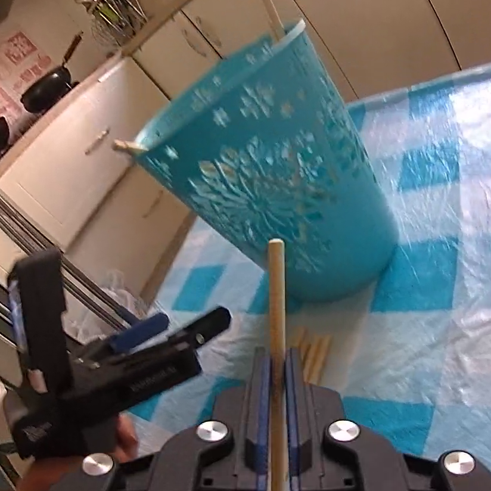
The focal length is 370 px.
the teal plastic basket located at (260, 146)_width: 10.2 centimeters
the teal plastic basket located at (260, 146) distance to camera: 16.4 centimeters
